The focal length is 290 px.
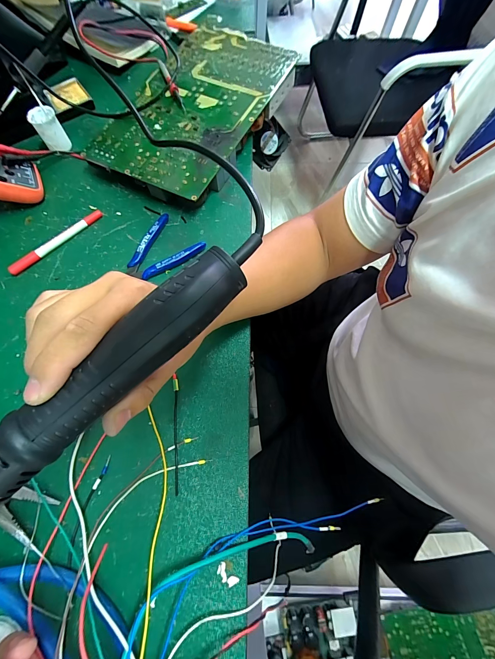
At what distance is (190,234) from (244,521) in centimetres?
34.4

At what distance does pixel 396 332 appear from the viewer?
12.04 inches

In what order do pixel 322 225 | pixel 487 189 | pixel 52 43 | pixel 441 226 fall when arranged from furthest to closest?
pixel 52 43, pixel 322 225, pixel 441 226, pixel 487 189

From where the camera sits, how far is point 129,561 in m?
0.265

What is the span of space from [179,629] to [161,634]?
1.5 centimetres

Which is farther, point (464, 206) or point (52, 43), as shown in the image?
point (52, 43)

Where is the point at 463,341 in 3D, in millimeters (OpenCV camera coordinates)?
(166, 9, 226)

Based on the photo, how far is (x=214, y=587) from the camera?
0.259m

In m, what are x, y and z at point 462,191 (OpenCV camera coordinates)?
(0.161, -0.104, 0.219)

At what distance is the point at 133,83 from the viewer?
20.81 inches

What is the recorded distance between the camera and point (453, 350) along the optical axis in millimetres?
235

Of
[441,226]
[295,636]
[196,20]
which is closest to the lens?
[441,226]

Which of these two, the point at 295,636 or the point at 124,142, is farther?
the point at 295,636

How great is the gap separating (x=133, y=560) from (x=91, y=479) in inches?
3.29

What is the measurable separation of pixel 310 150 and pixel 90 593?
1.870 metres

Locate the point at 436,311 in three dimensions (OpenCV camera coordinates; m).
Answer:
(0.157, -0.015, 0.244)

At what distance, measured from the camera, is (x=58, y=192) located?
0.418 meters

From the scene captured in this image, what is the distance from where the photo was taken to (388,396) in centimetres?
32.5

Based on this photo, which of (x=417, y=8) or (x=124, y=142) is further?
(x=417, y=8)

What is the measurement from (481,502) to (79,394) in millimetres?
281

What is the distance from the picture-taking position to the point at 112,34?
497 millimetres

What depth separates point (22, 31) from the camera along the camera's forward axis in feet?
1.447

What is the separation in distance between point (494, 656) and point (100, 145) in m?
1.322
